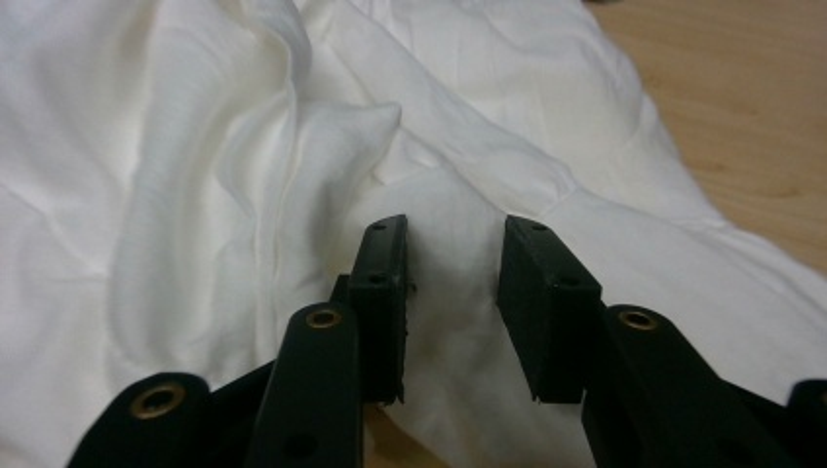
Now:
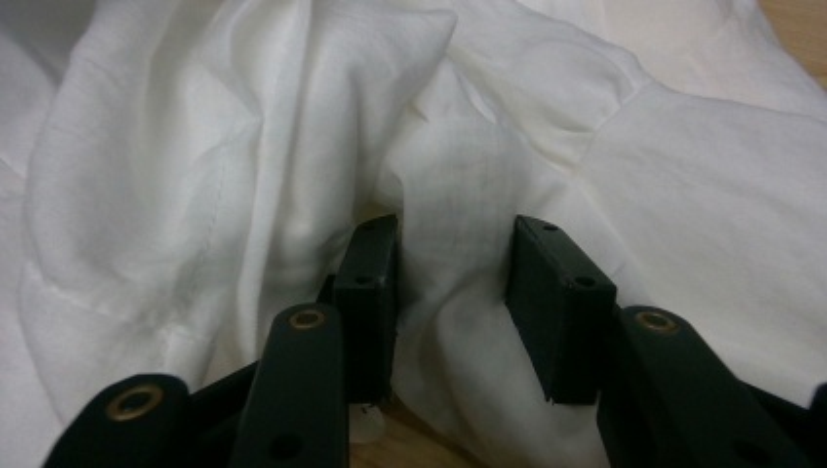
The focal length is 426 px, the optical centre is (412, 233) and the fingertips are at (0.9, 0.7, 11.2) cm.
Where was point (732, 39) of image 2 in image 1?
[637, 150]
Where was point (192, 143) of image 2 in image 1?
[212, 241]
